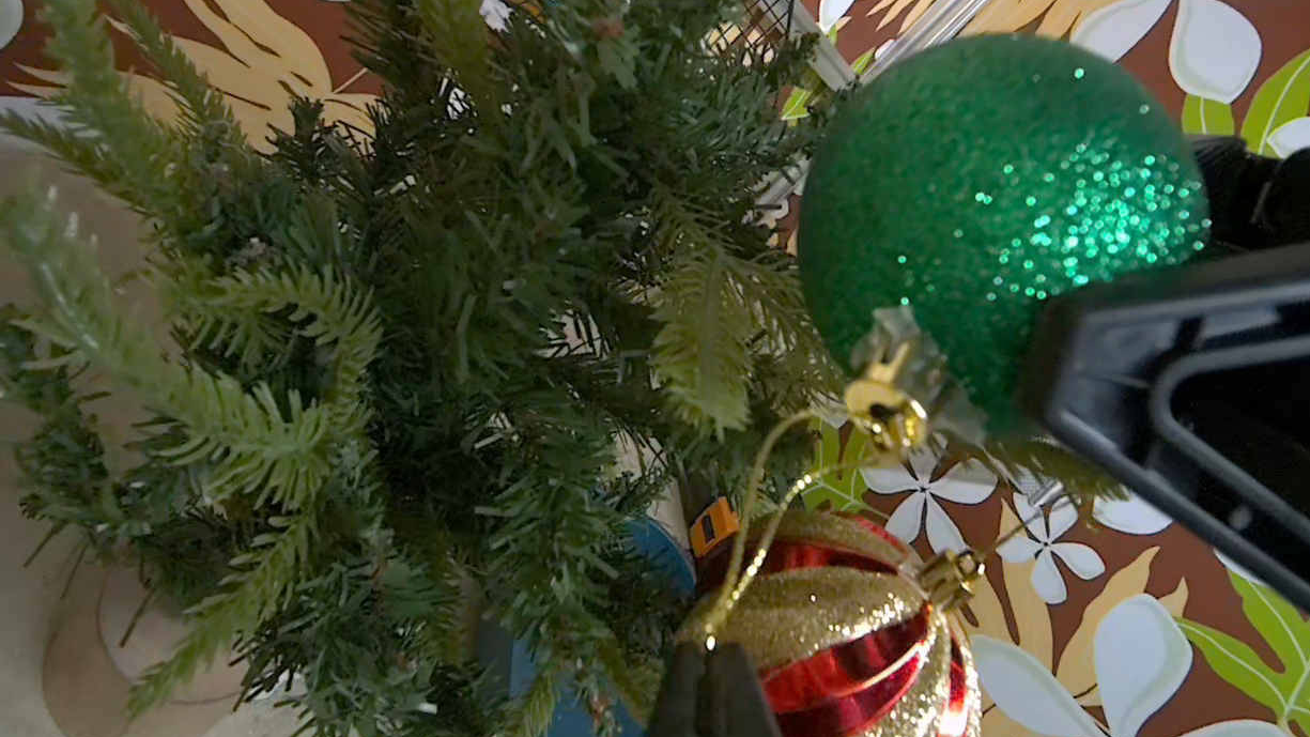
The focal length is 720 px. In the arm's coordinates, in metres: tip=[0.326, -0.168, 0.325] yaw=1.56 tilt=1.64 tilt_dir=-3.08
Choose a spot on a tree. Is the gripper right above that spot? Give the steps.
Tree: at (486, 322)
Going straight down, the gripper lands at: (707, 687)
Offset right in the picture ≈ -0.045 m
Offset up in the picture ≈ 0.091 m
Picture right, in the arm's axes = (cos(yaw), sin(yaw)) = (cos(1.56), sin(1.56)) = (0.011, 1.000)
Picture up, in the arm's axes = (-sin(yaw), cos(yaw)) = (-1.000, 0.011)
Move = offset right × picture right + offset up × picture up = -0.045 × (0.011, 1.000) + 0.091 × (-1.000, 0.011) = (-0.091, -0.044) m
New position = tip + move = (0.326, -0.168) + (-0.091, -0.044) = (0.235, -0.212) m
Length of the move = √((-0.091)² + (-0.044)²) = 0.101 m
Lined up (within 0.02 m)? 0.101 ≥ 0.02, so no
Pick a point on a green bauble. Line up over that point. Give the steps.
Green bauble: at (1005, 179)
Going straight down, the gripper lands at: (707, 687)
Offset right in the picture ≈ -0.016 m (measured in the arm's xy plane; from this camera angle, the point appears right of the landing spot)
Offset up in the picture ≈ 0.016 m
Picture right, in the arm's axes = (cos(yaw), sin(yaw)) = (cos(1.56), sin(1.56)) = (0.011, 1.000)
Picture up, in the arm's axes = (-sin(yaw), cos(yaw)) = (-1.000, 0.011)
Move = offset right × picture right + offset up × picture up = -0.016 × (0.011, 1.000) + 0.016 × (-1.000, 0.011) = (-0.016, -0.016) m
New position = tip + move = (0.326, -0.168) + (-0.016, -0.016) = (0.310, -0.184) m
Length of the move = √((-0.016)² + (-0.016)²) = 0.023 m
Lined up to begin with (within 0.02 m)? 0.023 ≥ 0.02, so no
